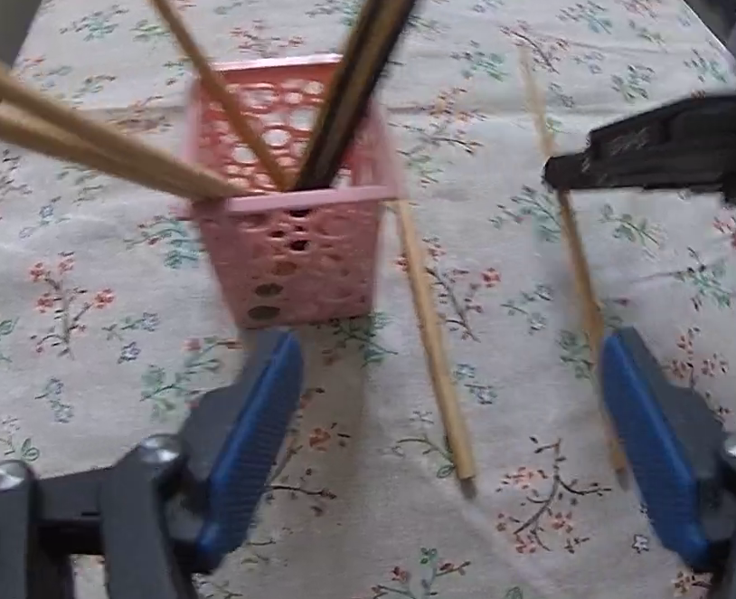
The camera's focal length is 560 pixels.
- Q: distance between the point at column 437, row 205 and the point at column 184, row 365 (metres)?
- approximately 0.157 metres
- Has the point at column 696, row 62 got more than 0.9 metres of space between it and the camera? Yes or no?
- no
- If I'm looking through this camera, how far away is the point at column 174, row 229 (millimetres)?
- approximately 287 millimetres
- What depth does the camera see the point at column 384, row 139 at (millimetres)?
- approximately 193 millimetres
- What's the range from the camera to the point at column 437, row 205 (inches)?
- approximately 11.8 inches
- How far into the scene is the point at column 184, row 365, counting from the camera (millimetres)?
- approximately 253 millimetres
